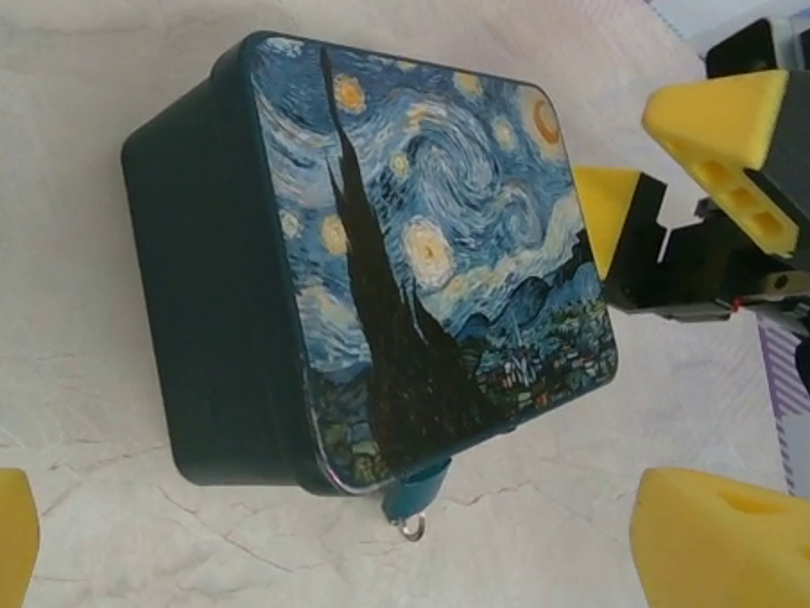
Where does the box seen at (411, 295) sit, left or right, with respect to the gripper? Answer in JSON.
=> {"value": "right"}
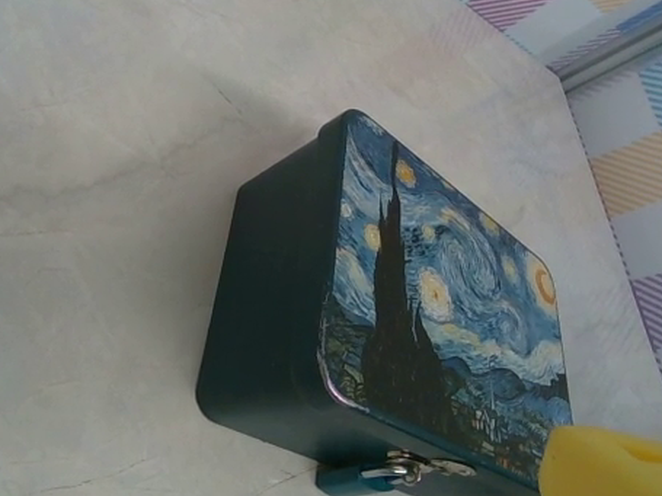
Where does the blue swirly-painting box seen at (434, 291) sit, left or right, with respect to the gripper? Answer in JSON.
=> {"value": "right"}
